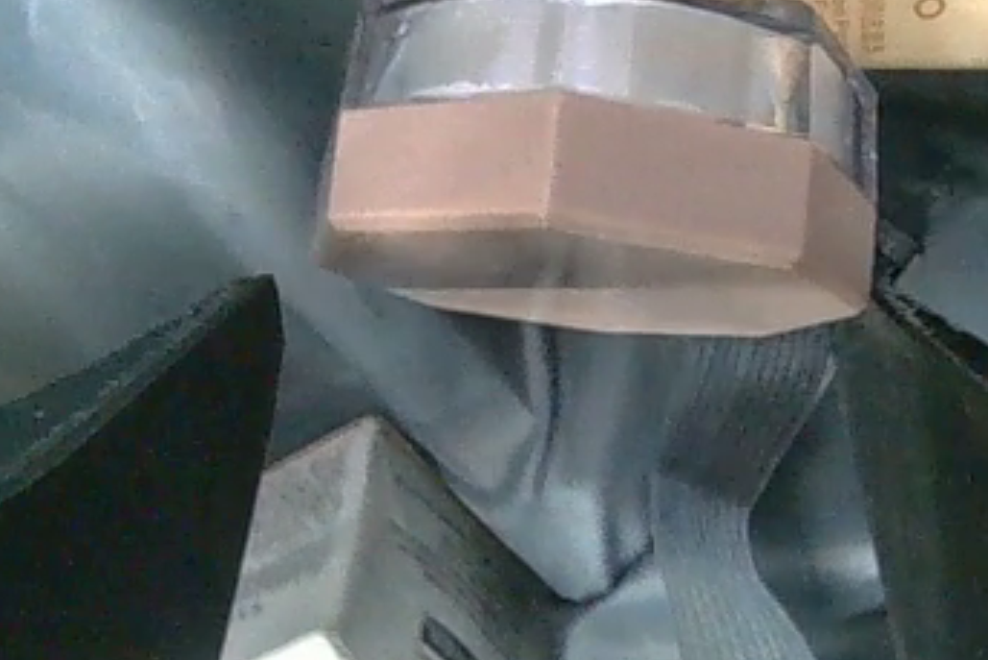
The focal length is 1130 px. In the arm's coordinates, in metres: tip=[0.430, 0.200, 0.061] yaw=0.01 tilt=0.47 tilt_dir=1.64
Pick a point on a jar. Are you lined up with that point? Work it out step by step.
Jar: pixel (594, 151)
Going straight down, the gripper lands at: (554, 297)
Gap right in the image ≈ 0.005 m
Gap up in the image ≈ 0.029 m
Image right, in the arm's axes = (cos(yaw), sin(yaw)) = (cos(0.01), sin(0.01)) = (1.000, 0.010)
Image up, in the arm's axes = (-sin(yaw), cos(yaw)) = (-0.010, 1.000)
Move = gap right × image right + gap up × image up = 0.005 × (1.000, 0.010) + 0.029 × (-0.010, 1.000) = (0.005, 0.029) m
Goal = tip + move = (0.430, 0.200) + (0.005, 0.029) = (0.435, 0.229) m
Length of the move = √(0.005² + 0.029²) = 0.029 m
Lined up (within 0.02 m)? 0.029 ≥ 0.02, so no
